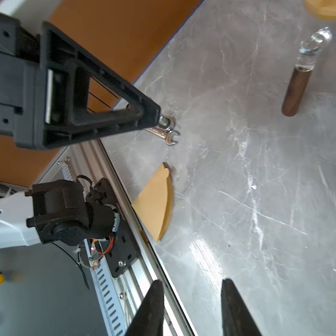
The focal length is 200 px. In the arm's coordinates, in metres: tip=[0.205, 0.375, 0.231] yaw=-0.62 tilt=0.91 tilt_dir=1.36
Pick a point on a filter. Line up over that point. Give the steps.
Filter: at (156, 202)
Where the gripper would land: (265, 263)
Error right in the image ≈ -0.183 m
Error up in the image ≈ 0.096 m
Image right, in the arm's axes = (cos(yaw), sin(yaw)) = (cos(-0.62), sin(-0.62)) = (0.814, -0.581)
Image up, in the arm's axes = (-sin(yaw), cos(yaw)) = (0.581, 0.814)
Move = error right · image right + error up · image up = -0.183 · (0.814, -0.581) + 0.096 · (0.581, 0.814) = (-0.093, 0.184) m
Target = tip + move = (0.205, 0.375) + (-0.093, 0.184) = (0.112, 0.559) m
Length of the move = √((-0.093)² + 0.184²) = 0.206 m
Lined up to begin with (within 0.02 m)? 0.206 ≥ 0.02, so no
